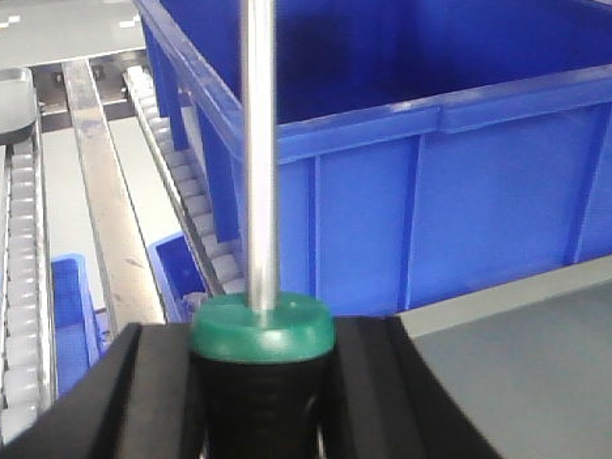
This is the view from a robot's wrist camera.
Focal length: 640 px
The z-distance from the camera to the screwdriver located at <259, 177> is 108 mm.
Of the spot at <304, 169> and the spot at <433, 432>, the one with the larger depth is the spot at <304, 169>.
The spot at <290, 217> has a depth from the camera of 389 mm.
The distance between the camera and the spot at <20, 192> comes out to 671 mm.
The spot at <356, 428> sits 88 mm from the camera.
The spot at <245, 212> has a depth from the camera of 109 mm.
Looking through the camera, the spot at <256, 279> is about 107 mm away.
